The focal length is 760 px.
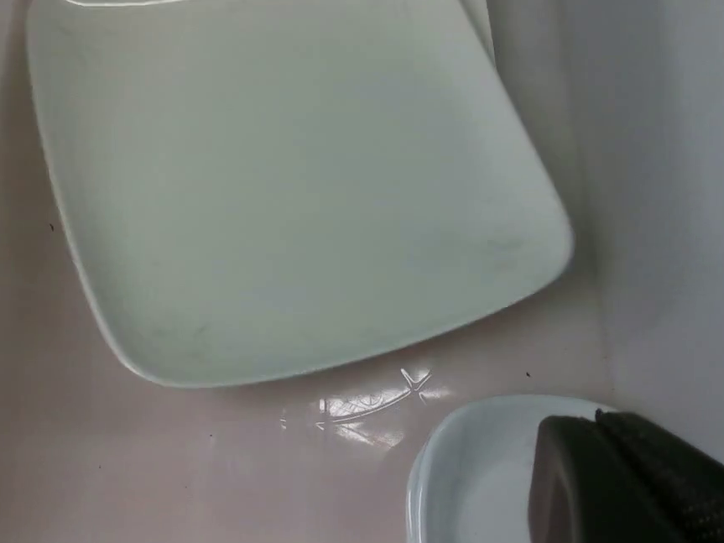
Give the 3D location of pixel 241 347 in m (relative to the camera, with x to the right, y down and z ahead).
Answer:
(-0.059, 0.037, 0.365)

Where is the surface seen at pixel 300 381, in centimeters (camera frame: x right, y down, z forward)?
(-3.1, 5.6, 38.2)

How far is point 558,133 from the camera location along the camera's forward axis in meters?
0.47

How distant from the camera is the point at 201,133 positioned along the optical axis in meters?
0.40

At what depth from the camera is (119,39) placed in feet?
1.33

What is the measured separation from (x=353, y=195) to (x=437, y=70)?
9.7 cm

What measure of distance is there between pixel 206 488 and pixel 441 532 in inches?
4.38

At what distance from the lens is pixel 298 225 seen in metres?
0.40

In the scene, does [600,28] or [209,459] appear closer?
[209,459]

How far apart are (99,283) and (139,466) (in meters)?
0.09

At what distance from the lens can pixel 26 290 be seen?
362mm

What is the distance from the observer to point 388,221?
1.340 ft

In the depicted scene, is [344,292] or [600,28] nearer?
[344,292]

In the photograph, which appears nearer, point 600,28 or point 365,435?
point 365,435

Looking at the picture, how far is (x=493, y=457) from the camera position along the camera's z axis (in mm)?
372

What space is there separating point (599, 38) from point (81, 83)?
11.62 inches

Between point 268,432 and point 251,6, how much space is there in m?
0.24

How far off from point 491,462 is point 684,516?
0.29 meters

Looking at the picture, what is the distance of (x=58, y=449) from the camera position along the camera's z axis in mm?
341

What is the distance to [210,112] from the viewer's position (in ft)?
1.34

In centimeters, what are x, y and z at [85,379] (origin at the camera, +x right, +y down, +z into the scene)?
(-13.2, 5.2, 35.5)
